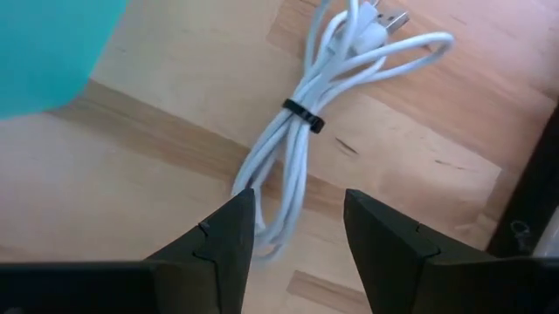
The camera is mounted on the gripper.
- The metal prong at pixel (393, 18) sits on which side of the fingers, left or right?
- right
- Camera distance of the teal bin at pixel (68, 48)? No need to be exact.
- 10 cm
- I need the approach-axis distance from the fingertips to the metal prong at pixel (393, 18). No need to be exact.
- 4 cm
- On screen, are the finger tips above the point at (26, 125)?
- no
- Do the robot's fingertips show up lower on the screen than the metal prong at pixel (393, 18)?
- yes
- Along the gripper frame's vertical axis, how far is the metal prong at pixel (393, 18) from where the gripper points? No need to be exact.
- 7 cm up
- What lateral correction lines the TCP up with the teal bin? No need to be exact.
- 9 cm to the left
